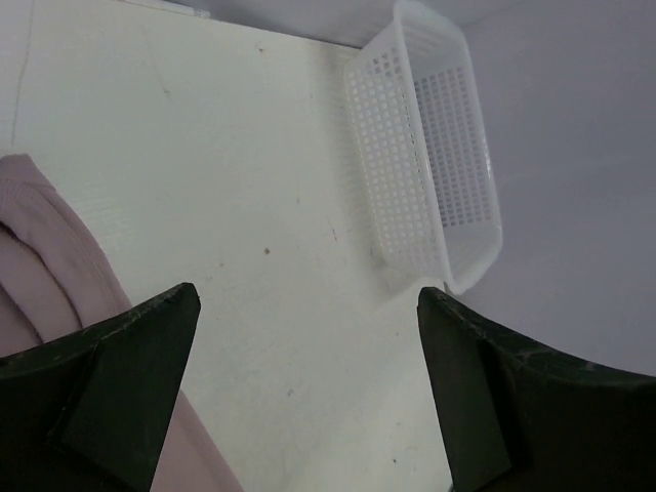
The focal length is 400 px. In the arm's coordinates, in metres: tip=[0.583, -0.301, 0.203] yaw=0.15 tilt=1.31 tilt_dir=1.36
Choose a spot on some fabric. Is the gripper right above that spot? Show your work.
Fabric: at (59, 287)
Where the gripper would land: (94, 315)
Error right in the picture ≈ -0.022 m
Error up in the picture ≈ 0.015 m
Picture right, in the arm's axes = (cos(yaw), sin(yaw)) = (cos(0.15), sin(0.15)) = (0.989, 0.149)
Picture up, in the arm's axes = (-sin(yaw), cos(yaw)) = (-0.149, 0.989)
Move = error right × picture right + error up × picture up = -0.022 × (0.989, 0.149) + 0.015 × (-0.149, 0.989) = (-0.024, 0.012) m
New position = tip + move = (0.583, -0.301) + (-0.024, 0.012) = (0.559, -0.289) m
Distance to move = √((-0.024)² + 0.012²) = 0.027 m
Lined up (within 0.02 m)? 0.027 ≥ 0.02, so no
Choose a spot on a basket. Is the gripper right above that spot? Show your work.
Basket: at (411, 86)
Where the gripper would land: (94, 315)
Error right in the picture ≈ 0.247 m
Error up in the picture ≈ 0.256 m
Picture right, in the arm's axes = (cos(yaw), sin(yaw)) = (cos(0.15), sin(0.15)) = (0.989, 0.149)
Picture up, in the arm's axes = (-sin(yaw), cos(yaw)) = (-0.149, 0.989)
Move = error right × picture right + error up × picture up = 0.247 × (0.989, 0.149) + 0.256 × (-0.149, 0.989) = (0.206, 0.290) m
New position = tip + move = (0.583, -0.301) + (0.206, 0.290) = (0.789, -0.011) m
Distance to move = √(0.206² + 0.290²) = 0.356 m
Lined up (within 0.02 m)? 0.356 ≥ 0.02, so no
